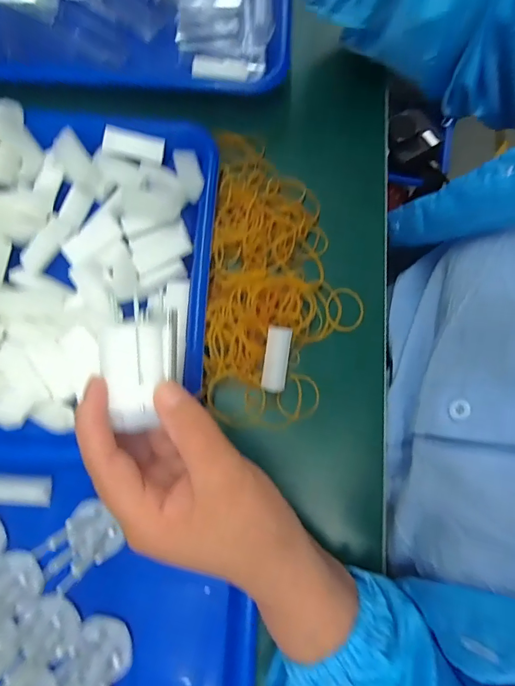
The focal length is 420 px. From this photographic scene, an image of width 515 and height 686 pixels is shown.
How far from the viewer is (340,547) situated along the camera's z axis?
31.6cm

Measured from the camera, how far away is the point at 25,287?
31.2 cm

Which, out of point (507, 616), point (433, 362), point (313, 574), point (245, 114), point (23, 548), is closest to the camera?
point (507, 616)

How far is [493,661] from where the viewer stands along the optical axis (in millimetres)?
167

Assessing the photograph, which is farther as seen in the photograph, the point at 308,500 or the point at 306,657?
the point at 308,500

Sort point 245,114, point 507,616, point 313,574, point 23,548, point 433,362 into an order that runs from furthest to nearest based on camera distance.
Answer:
point 245,114 → point 23,548 → point 433,362 → point 313,574 → point 507,616

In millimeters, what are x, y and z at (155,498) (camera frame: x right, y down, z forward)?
(-50, 76, 204)

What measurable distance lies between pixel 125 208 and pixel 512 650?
0.34 m

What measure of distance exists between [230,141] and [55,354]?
0.22m

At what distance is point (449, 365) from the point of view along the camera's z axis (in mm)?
252

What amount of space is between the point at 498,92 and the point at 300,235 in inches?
7.06

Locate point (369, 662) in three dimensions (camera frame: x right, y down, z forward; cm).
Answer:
(5.9, 16.8, 22.0)

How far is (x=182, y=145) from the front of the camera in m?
0.33

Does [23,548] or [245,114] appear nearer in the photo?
[23,548]

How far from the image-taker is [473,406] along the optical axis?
231mm

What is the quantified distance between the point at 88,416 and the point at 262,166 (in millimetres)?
249

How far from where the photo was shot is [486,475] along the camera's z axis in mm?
212

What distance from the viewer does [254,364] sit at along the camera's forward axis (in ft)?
1.03

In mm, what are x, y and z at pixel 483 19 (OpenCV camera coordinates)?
(151, -216, 279)

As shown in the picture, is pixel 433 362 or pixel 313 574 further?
pixel 433 362

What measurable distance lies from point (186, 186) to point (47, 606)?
31.4 centimetres

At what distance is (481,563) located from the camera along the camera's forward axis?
205 mm

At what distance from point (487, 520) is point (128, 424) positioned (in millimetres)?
183
